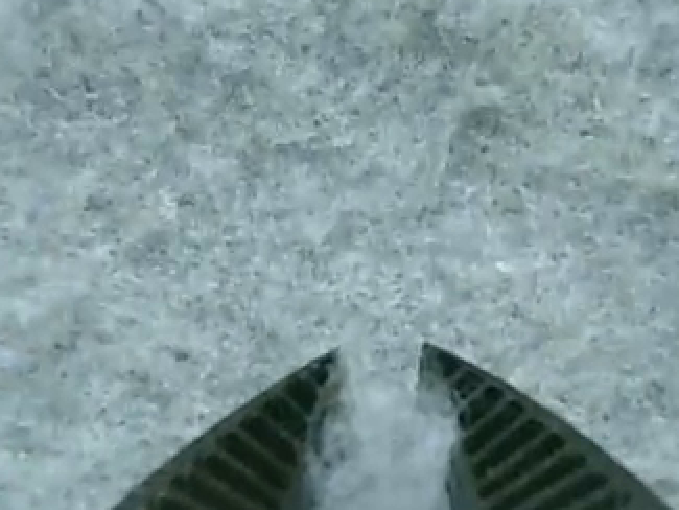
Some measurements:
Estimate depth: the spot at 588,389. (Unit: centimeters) About 13.0 centimeters
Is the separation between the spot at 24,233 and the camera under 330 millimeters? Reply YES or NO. YES
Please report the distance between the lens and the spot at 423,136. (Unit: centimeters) About 13.5 centimeters
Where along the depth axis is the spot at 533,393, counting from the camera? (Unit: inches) About 5.2 inches
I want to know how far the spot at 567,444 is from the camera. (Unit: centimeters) About 10.8 centimeters
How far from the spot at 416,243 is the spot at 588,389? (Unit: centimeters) About 3.2 centimeters
